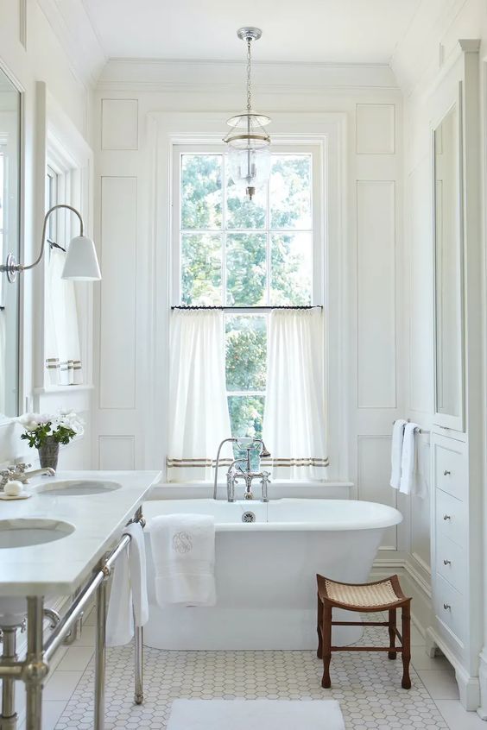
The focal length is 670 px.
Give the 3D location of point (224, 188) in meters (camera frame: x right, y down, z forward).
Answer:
(-0.11, -1.07, 4.07)

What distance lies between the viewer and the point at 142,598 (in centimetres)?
241

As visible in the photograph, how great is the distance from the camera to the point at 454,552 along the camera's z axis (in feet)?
9.32

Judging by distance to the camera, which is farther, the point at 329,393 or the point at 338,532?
the point at 329,393

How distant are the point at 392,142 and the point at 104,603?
3.06 meters

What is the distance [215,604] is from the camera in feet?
10.1

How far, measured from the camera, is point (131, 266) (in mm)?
3881

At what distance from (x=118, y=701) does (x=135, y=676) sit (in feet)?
0.45

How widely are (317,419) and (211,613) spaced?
125 cm

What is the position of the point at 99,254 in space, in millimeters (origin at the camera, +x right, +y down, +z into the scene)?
(-826, -632, 3861)

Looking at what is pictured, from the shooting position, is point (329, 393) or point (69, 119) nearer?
point (69, 119)

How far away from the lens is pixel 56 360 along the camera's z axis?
3.19 m

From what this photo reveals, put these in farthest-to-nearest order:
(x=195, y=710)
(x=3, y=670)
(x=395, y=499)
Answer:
(x=395, y=499)
(x=195, y=710)
(x=3, y=670)

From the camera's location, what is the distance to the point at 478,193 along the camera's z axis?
2.68m

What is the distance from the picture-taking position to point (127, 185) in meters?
3.89

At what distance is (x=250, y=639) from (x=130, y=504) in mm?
1525

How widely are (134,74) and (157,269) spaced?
1128 mm

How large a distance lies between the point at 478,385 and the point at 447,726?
128 cm

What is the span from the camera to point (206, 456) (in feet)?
12.8

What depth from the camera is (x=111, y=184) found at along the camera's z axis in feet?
12.7

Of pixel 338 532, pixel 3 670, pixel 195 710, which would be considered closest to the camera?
pixel 3 670

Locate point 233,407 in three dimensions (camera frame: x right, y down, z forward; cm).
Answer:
(-6, 26, 403)

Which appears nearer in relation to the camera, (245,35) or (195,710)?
(195,710)
